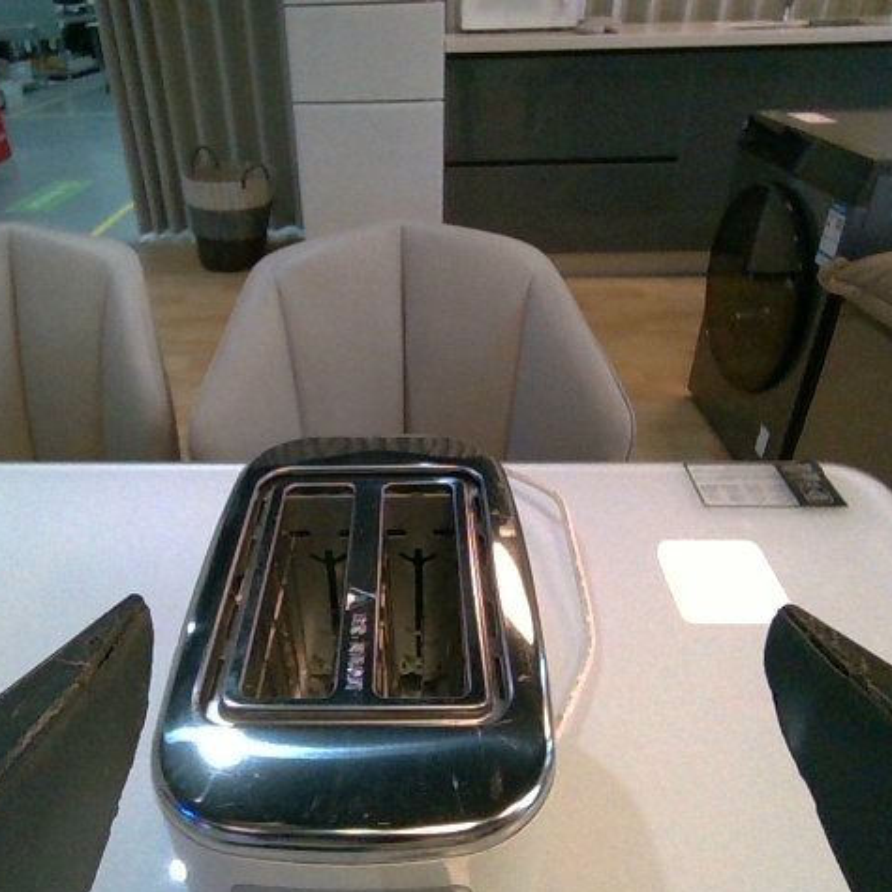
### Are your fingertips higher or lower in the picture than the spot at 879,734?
Higher

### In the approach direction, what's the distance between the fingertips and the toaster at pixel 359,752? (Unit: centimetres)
Approximately 10.4cm

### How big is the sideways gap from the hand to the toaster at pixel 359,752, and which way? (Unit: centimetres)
Left 2.1cm

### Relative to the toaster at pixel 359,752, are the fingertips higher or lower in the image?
Higher

